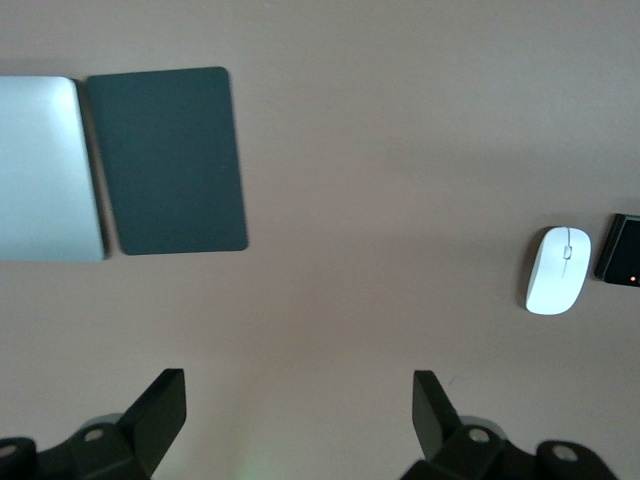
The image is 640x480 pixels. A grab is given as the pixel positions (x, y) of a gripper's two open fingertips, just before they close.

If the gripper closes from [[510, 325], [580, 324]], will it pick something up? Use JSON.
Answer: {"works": false, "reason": "misses"}

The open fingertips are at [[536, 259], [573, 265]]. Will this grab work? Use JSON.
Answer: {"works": false, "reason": "too_narrow"}

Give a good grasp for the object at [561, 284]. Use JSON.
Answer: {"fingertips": [[520, 257], [590, 267]]}

